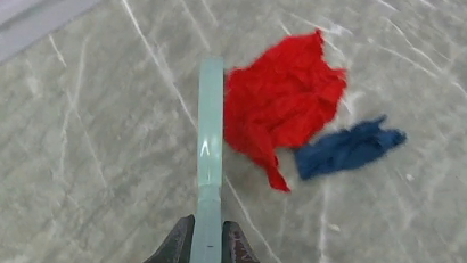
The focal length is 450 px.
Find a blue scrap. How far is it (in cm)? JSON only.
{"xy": [347, 149], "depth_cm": 32.6}
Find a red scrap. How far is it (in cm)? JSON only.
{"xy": [284, 100], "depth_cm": 32.3}
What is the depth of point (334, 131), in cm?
34.7
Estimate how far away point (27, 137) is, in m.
0.31
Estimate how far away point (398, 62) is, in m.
0.38
